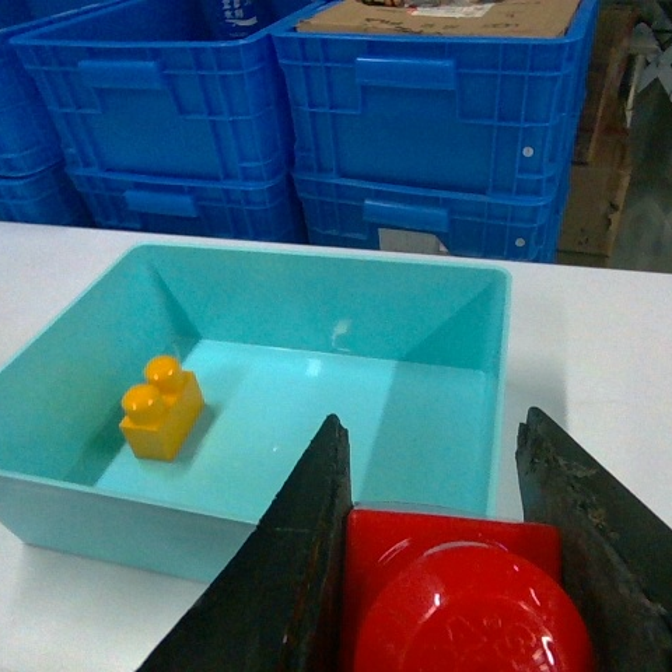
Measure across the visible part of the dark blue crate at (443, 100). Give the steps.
Physical size: about 15.3 cm
Edge pixels: (438, 38), (452, 190)
Size in the image = sqrt((452 - 438)^2 + (190 - 38)^2) = 153 px
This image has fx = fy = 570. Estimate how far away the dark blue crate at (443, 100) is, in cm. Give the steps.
Distance = focal length * physical size / size in the image = 570 * 15.3 / 153 = 57.0 cm
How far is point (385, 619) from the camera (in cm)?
6.5
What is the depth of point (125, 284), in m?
0.461
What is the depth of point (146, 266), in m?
0.480
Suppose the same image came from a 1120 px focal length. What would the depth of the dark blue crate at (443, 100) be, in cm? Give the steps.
Distance = focal length * physical size / size in the image = 1120 * 15.3 / 153 = 112.0 cm
